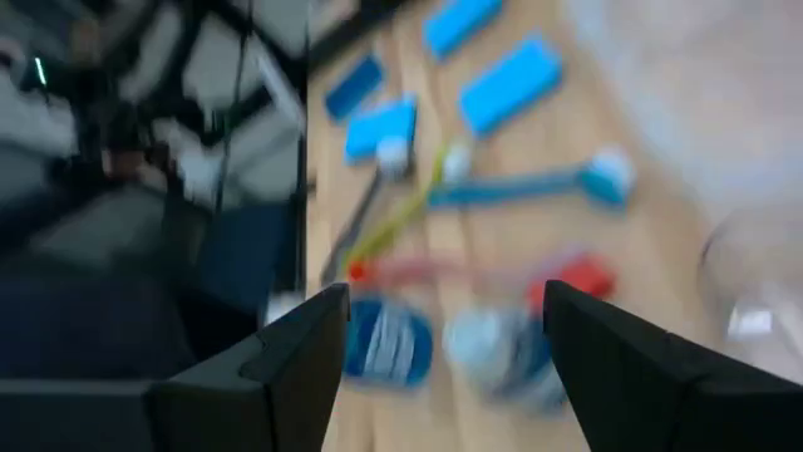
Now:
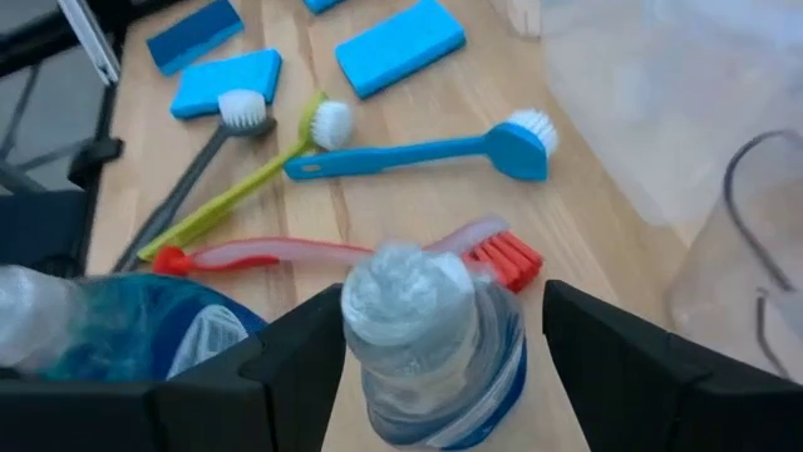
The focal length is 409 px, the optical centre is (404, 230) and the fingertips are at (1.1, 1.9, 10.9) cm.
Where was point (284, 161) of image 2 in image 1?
[424, 197]
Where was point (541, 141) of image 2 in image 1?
[616, 182]
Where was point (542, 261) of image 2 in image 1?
[613, 279]
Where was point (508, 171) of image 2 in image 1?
[595, 201]
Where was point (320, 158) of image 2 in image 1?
[450, 194]
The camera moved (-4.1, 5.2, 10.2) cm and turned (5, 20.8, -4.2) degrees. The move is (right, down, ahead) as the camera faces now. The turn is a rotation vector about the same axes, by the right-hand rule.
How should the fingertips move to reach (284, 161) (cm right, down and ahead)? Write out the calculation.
Match in image 1: (424, 197)
Lens distortion: small
Corrected for the turn = (424, 197) rotated by (-5, -20.8, 4.2) degrees = (273, 228)
Shift in y = 228 - 161 = 67 px
Pixels from centre = 228 - 230 = -2 px
Depth = (focal length * move down - pixels from centre * move ahead) / shift = (409 * 5.2 - (-2) * 10.2) / 67 = (2126.8 - (-20.4)) / 67 = 2147.2 / 67 = 32.0 cm
Right of the camera = (x - centre x) * depth / focal length = (284 - 404) * 32.0 / 409 = -9.4 cm
Down from the camera = (y - centre y) * depth / focal length = (161 - 230) * 32.0 / 409 = -5.4 cm
Offset = (right, down, depth) - fingertips = (-9.4, -5.4, 32.0) - (1.1, 1.9, 10.9) = (-10.5, -7.3, 21.1) cm
Is that point where the fingertips would close? no
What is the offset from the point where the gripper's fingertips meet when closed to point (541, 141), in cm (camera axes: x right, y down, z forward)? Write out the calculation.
Match in image 1: (616, 182)
Lens distortion: small
Corrected for the turn = (616, 182) rotated by (-5, -20.8, 4.2) degrees = (452, 230)
Shift in x = 452 - 541 = -89 px
Pixels from centre = 452 - 404 = 48 px
Depth = (focal length * move right - pixels from centre * move ahead) / shift = (409 * (-4.1) - 48 * 10.2) / (-89) = (-1676.9 - 489.6) / (-89) = -2166.5 / (-89) = 24.3 cm
Right of the camera = (x - centre x) * depth / focal length = (541 - 404) * 24.3 / 409 = 8.1 cm
Down from the camera = (y - centre y) * depth / focal length = (141 - 230) * 24.3 / 409 = -5.3 cm
Offset = (right, down, depth) - fingertips = (8.1, -5.3, 24.3) - (1.1, 1.9, 10.9) = (7.0, -7.2, 13.4) cm
Is that point where the fingertips would close? no
